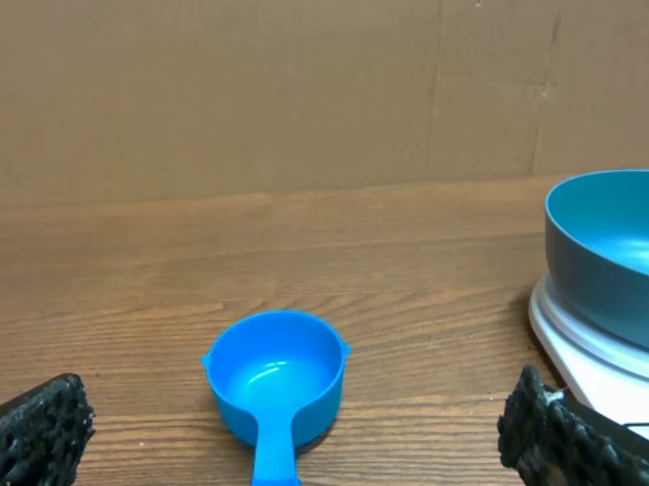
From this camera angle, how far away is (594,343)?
0.289 meters

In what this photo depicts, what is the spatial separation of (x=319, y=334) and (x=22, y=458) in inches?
9.18

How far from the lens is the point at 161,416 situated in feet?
0.956

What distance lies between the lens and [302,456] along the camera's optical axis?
26.3 cm

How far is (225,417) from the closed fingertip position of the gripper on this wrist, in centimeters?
18.6

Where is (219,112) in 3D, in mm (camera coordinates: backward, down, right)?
(-563, -169, -136)

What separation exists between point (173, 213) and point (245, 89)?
0.185 m

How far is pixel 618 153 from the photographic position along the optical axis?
2.029 ft

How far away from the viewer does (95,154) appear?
580 millimetres

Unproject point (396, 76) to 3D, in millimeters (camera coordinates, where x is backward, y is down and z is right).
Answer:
(-554, -209, 90)

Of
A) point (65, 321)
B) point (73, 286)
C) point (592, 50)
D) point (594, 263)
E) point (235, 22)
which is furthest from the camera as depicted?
point (592, 50)

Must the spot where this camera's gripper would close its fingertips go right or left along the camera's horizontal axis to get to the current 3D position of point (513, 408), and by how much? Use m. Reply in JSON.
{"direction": "right", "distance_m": 0.047}

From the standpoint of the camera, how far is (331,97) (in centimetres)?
56.2

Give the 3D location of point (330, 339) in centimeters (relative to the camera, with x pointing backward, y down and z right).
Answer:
(-29.1, 6.4, 0.4)

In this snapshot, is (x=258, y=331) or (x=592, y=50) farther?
(x=592, y=50)

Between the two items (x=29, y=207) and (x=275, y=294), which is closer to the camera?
(x=275, y=294)

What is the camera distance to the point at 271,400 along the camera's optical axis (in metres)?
0.298

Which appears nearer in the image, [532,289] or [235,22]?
[532,289]

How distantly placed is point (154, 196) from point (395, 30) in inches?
15.18

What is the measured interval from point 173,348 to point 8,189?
1.441 feet

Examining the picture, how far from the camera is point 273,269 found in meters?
0.445

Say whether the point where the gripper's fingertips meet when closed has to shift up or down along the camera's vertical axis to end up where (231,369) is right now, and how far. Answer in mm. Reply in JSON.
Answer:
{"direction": "down", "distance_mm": 52}

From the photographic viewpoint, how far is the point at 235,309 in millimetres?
390

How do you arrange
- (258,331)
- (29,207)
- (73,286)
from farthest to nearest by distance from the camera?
(29,207), (73,286), (258,331)

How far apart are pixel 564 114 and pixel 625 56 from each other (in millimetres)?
91

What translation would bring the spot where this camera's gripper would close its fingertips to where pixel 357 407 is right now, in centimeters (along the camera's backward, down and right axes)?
(-19.9, 7.6, 2.7)

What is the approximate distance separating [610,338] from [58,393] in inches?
12.28
